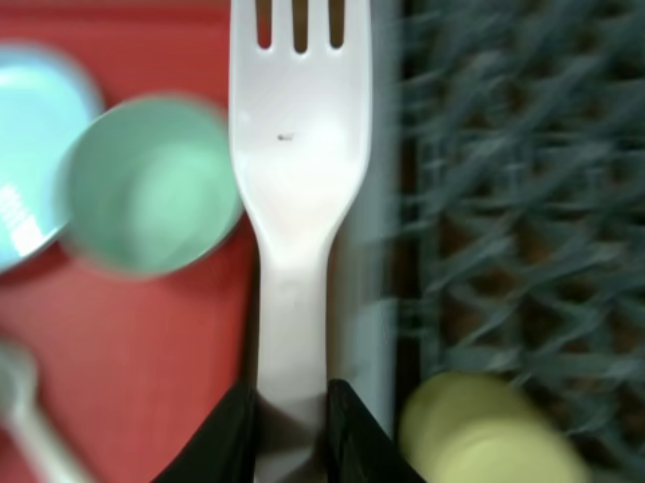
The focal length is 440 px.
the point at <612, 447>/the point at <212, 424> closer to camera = the point at <212, 424>
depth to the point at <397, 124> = 32 centimetres
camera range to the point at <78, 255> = 30 centimetres
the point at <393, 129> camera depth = 32 centimetres
